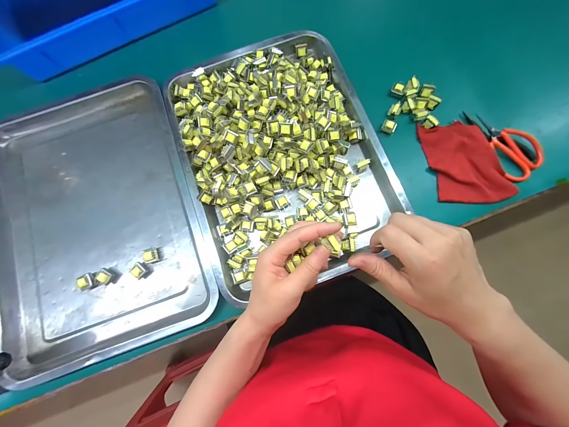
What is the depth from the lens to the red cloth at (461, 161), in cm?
36.3
